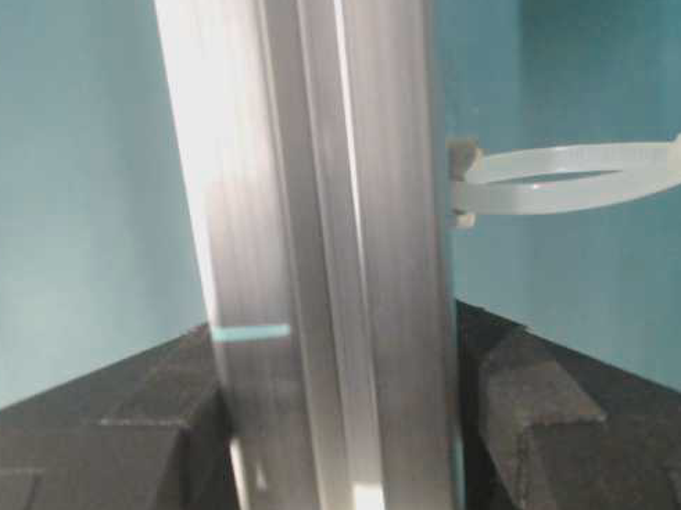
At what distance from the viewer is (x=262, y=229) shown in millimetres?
111

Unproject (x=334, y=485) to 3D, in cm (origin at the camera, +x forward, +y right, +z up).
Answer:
(12.1, -0.1, -3.1)

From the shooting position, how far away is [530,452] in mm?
97

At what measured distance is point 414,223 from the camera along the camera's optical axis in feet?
0.362

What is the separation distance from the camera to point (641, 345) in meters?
0.394

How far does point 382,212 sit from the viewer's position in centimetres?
11.0

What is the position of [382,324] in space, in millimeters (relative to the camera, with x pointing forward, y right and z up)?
(114, 5, -9)

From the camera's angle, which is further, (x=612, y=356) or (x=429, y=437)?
(x=612, y=356)

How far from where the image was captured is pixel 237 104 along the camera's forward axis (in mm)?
107

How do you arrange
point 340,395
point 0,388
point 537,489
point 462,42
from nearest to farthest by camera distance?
point 537,489 < point 340,395 < point 462,42 < point 0,388

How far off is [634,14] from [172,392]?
0.297 meters

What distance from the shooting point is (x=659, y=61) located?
13.84 inches

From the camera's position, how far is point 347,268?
0.370 feet

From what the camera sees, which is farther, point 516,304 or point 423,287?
point 516,304

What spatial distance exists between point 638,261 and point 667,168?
239 millimetres

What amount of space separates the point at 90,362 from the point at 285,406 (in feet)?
1.037

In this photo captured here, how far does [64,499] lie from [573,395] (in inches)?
2.11

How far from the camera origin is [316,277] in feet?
0.370

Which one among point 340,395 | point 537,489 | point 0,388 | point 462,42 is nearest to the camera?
point 537,489

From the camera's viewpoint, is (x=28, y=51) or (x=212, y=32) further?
(x=28, y=51)

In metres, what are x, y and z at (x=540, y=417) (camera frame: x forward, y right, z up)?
(0.095, 0.021, -0.017)

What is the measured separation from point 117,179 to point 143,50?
0.183 feet

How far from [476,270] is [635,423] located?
30.2cm
